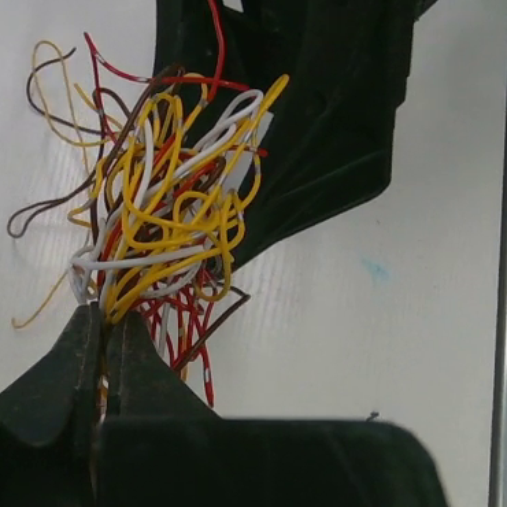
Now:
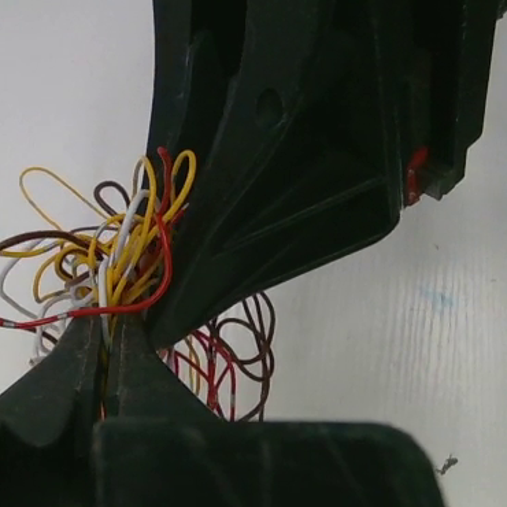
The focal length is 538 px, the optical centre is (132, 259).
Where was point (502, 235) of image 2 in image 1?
[431, 217]
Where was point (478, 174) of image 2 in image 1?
[418, 159]
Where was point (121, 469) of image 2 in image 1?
on the gripper
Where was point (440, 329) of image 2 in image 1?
[377, 299]
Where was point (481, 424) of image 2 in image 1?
[403, 385]
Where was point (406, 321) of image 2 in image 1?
[349, 290]
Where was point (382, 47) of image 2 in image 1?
moved
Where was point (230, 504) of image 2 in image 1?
on the gripper
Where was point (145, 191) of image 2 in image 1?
moved
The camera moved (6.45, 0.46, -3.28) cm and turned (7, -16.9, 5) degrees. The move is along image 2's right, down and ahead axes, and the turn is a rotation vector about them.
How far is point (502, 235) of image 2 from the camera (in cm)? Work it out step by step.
Same point in image 1: (431, 217)
Lens distortion: small
Corrected for the turn = (431, 217) rotated by (-7, 16.9, -5) degrees = (682, 241)
Shift in x = 682 - 502 = 180 px
Pixels from centre = 682 - 132 = 550 px
Depth = (focal length * move right - pixels from centre * move ahead) / shift = (538 * 6.45 - 550 * (-3.28)) / 180 = (3470.1 - (-1804)) / 180 = 5274.1 / 180 = 29.3 cm
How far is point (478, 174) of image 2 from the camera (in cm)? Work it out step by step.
Same point in image 1: (418, 159)
Lens distortion: small
Corrected for the turn = (418, 159) rotated by (-7, 16.9, -5) degrees = (648, 173)
Shift in x = 648 - 478 = 170 px
Pixels from centre = 648 - 132 = 516 px
Depth = (focal length * move right - pixels from centre * move ahead) / shift = (538 * 6.45 - 516 * (-3.28)) / 170 = (3470.1 - (-1692.48)) / 170 = 5162.58 / 170 = 30.4 cm
